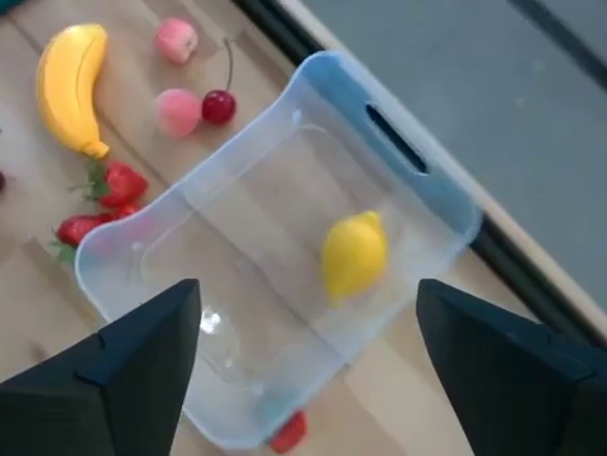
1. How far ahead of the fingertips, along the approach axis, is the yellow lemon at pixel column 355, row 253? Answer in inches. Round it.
The yellow lemon at pixel column 355, row 253: 6 in.
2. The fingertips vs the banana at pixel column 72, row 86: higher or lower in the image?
The fingertips are lower in the image.
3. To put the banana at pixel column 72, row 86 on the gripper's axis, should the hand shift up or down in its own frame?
In the gripper's own frame, pointing straight at the banana at pixel column 72, row 86 requires the gripper to move up.
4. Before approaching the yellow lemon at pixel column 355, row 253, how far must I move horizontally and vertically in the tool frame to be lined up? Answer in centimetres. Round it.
Shift 4 cm to the right and 5 cm down.
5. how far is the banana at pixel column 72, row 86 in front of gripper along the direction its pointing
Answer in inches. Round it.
About 8 in, forward only.
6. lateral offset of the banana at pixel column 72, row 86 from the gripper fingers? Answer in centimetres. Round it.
Approximately 15 cm to the left.
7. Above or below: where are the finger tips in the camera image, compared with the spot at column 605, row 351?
The finger tips appear above the spot at column 605, row 351 in the camera image.
